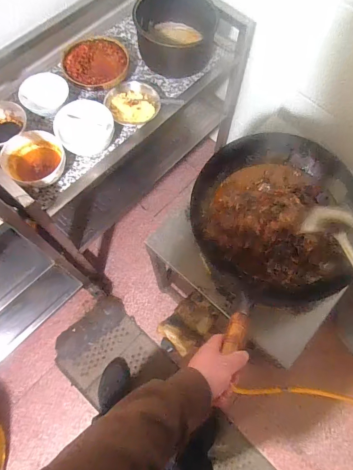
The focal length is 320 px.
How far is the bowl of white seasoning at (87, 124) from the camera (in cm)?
82.9
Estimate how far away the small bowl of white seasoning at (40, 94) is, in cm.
86.2
